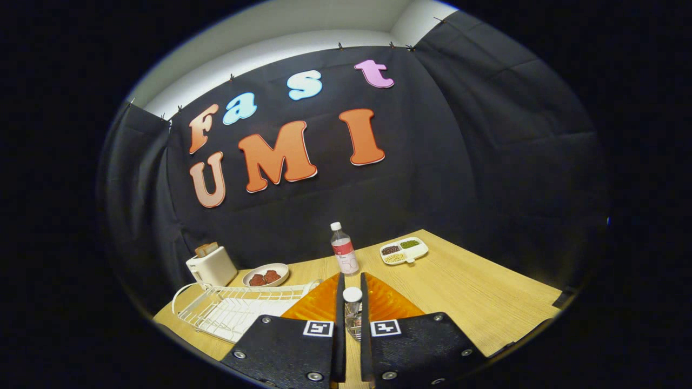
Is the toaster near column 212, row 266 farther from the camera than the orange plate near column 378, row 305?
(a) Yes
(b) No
(a)
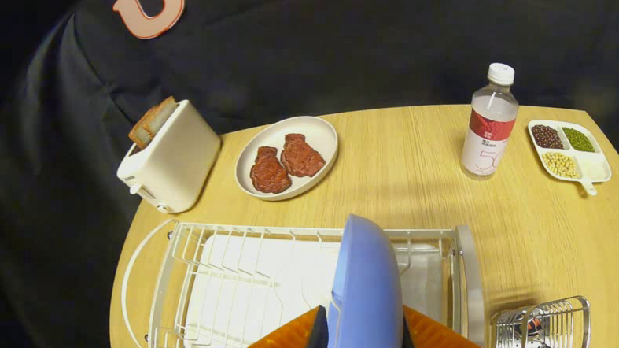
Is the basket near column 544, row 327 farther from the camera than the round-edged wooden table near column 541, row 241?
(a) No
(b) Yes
(a)
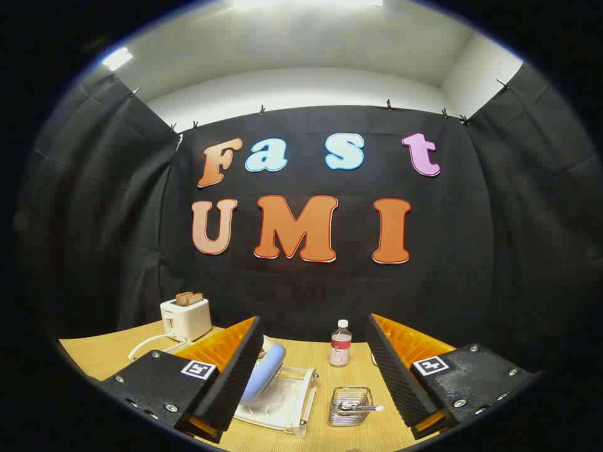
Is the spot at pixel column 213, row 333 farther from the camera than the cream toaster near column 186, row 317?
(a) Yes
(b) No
(a)
